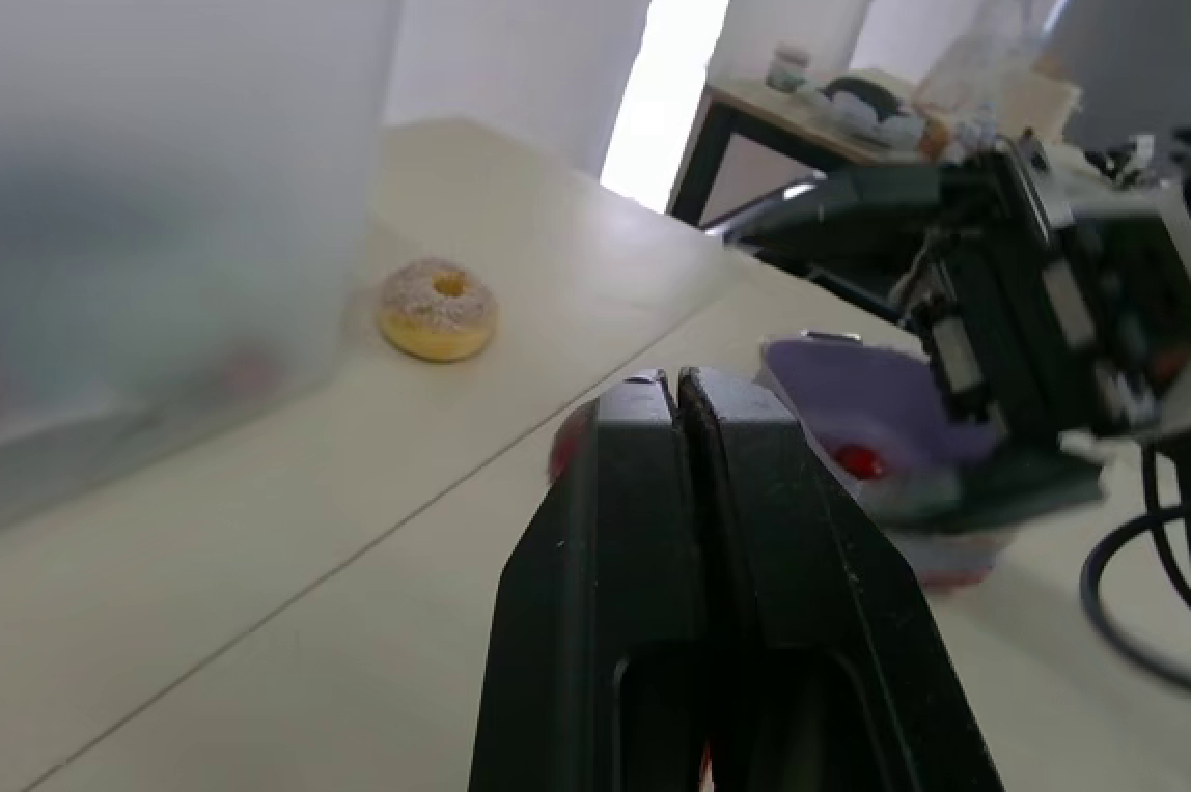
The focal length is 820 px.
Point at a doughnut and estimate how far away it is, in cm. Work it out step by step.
Location: (438, 314)
Edges: (378, 309), (496, 309)
Size in pixels = 496 - 378 = 118 px
Real size: about 7.3 cm
Distance from the camera = focal length * real size / size in pixels = 820 * 7.3 / 118 = 50.7 cm
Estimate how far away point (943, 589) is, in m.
0.448
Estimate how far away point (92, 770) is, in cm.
26.0
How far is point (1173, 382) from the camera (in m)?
0.176
